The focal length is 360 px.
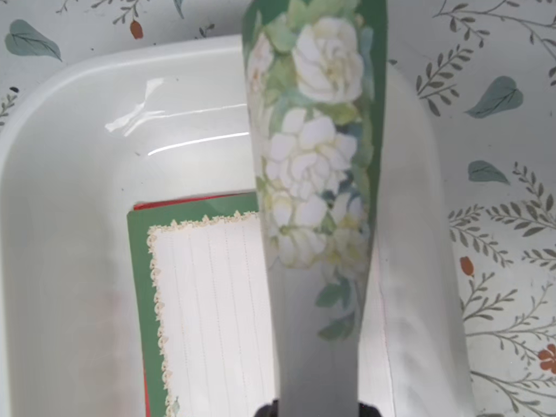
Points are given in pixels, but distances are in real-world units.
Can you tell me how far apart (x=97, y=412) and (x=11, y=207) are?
96mm

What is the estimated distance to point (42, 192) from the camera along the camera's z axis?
162 millimetres

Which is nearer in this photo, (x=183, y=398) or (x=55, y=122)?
(x=55, y=122)

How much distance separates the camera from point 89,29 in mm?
215

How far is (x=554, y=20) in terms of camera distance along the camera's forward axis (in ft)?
0.613

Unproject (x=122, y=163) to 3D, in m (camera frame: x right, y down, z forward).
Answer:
(-0.081, -0.022, 0.206)

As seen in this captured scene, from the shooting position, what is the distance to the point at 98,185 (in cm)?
20.4

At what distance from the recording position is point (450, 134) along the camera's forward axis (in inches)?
7.44

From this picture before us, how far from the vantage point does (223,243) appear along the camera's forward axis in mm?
195

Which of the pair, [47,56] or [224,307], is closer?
[224,307]

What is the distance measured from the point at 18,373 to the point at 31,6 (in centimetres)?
18.0

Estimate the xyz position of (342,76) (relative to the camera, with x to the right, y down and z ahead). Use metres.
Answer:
(0.013, -0.024, 0.070)

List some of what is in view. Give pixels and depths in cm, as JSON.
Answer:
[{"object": "storage box", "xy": [55, 184], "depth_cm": 17.0}]

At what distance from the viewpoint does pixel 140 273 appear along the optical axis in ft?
0.654

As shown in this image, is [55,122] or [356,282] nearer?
[356,282]

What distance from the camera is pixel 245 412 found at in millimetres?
186

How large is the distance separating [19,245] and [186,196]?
0.239 ft

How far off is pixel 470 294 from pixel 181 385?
0.518ft
